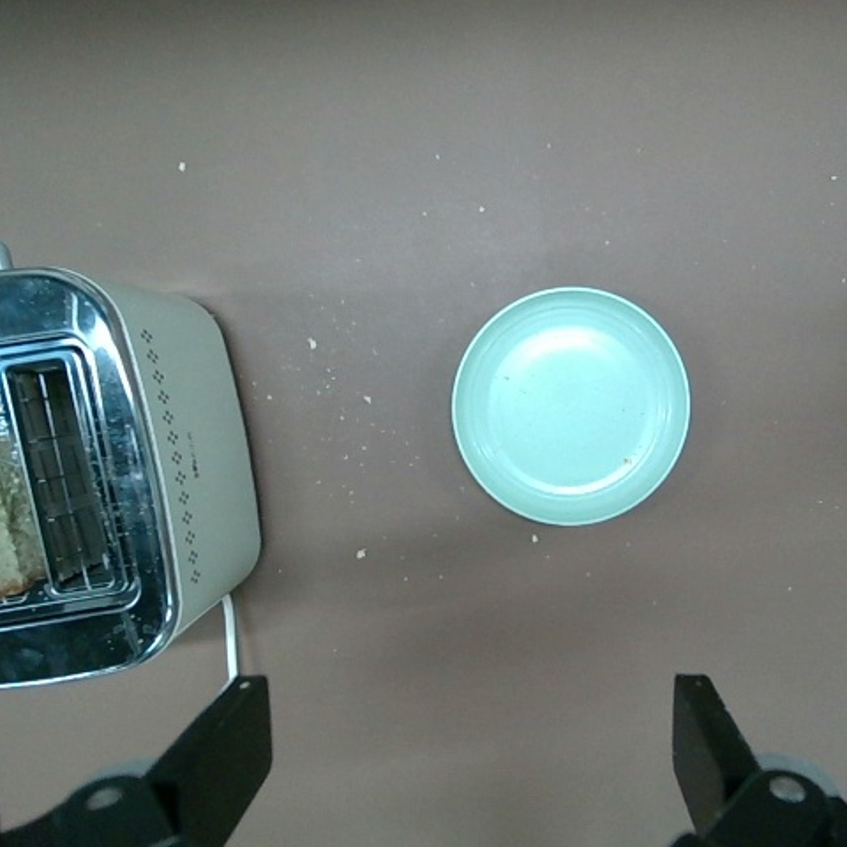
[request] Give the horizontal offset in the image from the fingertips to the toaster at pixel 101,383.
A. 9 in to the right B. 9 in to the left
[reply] B
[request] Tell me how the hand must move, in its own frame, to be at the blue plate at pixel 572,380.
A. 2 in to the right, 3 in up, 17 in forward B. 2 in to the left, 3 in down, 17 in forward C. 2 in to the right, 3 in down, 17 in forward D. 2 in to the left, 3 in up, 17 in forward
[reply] A
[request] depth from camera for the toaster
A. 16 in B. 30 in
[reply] A
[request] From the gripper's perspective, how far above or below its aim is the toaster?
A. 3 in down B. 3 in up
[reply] B
